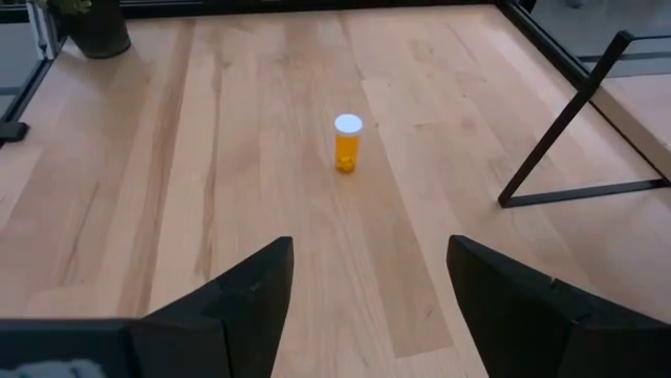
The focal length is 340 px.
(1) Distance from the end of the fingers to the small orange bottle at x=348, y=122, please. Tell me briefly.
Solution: Looks like 22.9 cm.
